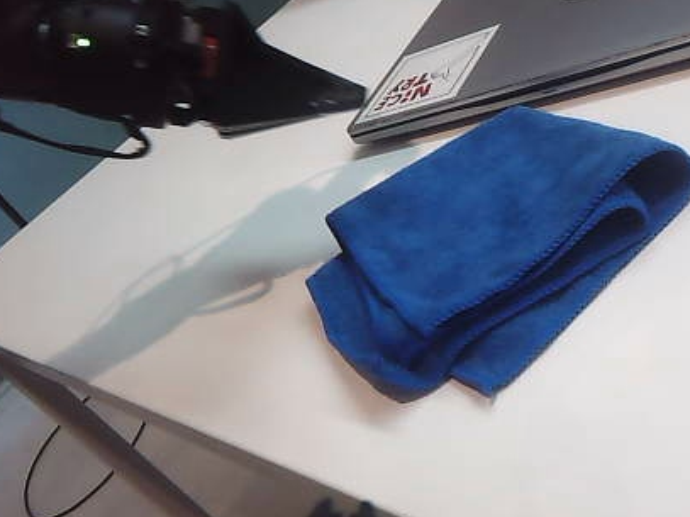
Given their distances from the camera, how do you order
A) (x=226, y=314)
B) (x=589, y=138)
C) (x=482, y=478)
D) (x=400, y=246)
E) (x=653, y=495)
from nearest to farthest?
1. (x=653, y=495)
2. (x=482, y=478)
3. (x=589, y=138)
4. (x=400, y=246)
5. (x=226, y=314)

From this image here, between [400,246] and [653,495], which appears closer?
[653,495]

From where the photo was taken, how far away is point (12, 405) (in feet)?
7.78

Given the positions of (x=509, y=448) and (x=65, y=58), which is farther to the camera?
(x=65, y=58)

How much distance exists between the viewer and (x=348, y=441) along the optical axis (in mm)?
324

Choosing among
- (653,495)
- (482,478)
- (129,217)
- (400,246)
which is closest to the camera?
(653,495)

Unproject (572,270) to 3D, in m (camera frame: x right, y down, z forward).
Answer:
(0.095, 0.005, 0.314)

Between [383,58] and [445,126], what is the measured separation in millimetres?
228

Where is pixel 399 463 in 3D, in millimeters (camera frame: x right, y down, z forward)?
(21, 78, 297)

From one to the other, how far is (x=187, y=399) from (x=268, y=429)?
0.08 m

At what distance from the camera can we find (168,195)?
733 millimetres

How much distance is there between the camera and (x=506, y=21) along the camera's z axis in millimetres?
540

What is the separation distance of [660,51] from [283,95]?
7.85 inches

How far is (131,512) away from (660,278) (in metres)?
1.51

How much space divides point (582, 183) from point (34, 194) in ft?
8.85

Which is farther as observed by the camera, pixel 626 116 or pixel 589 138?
pixel 626 116

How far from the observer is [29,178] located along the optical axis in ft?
9.01

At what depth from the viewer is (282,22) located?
1075mm

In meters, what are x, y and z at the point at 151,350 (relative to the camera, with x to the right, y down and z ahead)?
(-0.120, 0.057, 0.498)

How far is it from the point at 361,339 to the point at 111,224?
1.540 feet

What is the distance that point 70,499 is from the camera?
1.79m

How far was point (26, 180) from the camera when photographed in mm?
2738

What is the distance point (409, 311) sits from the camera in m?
0.33
